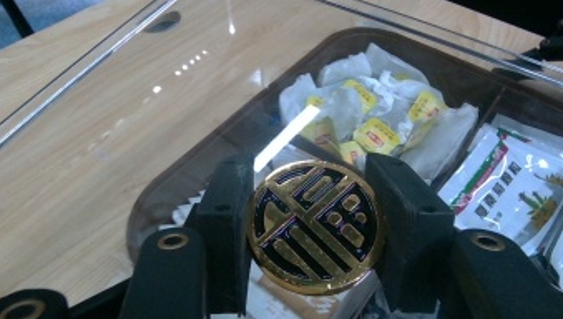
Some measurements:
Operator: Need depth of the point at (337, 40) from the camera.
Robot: 11.3 inches
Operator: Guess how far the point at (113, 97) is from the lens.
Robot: 13.2 inches
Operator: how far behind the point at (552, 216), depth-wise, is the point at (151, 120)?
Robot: 4.5 inches
